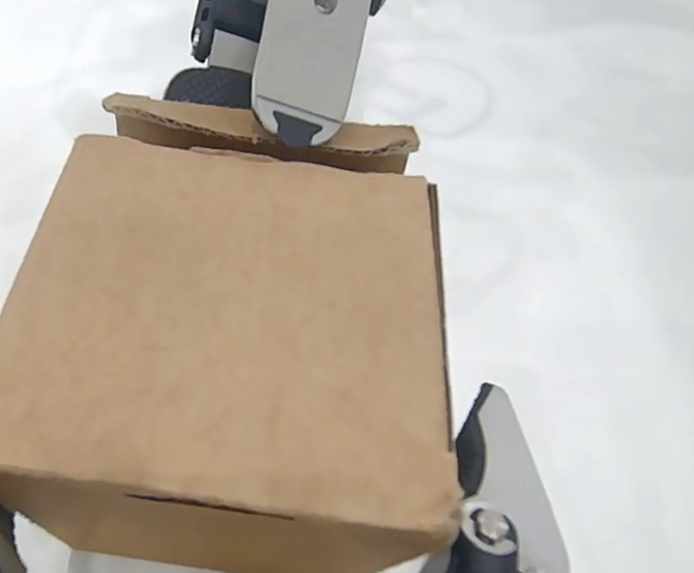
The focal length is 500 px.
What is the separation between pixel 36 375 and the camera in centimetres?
7.3

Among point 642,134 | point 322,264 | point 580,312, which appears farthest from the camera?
point 642,134

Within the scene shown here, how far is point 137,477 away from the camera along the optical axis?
6.8cm

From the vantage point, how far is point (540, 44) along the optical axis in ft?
1.164

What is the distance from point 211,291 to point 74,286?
0.085 ft

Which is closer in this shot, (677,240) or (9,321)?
(9,321)

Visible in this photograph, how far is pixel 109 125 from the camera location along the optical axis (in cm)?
23.5

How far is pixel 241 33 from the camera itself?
167 mm

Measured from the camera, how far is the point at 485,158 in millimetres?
273

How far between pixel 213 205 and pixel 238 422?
0.161 feet

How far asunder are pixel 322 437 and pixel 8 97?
0.260 metres

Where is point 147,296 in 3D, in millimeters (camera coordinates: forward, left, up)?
(87, 36, -1)

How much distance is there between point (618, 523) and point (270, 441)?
0.145 metres

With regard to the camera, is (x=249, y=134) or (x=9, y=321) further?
(x=249, y=134)

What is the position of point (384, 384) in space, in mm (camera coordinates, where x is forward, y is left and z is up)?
(90, -7, -17)

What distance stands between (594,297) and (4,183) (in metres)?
0.257

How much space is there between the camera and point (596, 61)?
1.162ft

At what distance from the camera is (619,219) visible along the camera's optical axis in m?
0.265

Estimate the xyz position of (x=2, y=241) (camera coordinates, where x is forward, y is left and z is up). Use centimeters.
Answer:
(18.1, 13.9, 2.1)

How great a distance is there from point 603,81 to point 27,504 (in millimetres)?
368

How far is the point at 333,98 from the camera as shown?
0.416 feet

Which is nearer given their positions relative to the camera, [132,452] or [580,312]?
[132,452]

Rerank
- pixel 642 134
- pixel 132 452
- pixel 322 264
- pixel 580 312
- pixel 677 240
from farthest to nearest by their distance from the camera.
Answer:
1. pixel 642 134
2. pixel 677 240
3. pixel 580 312
4. pixel 322 264
5. pixel 132 452
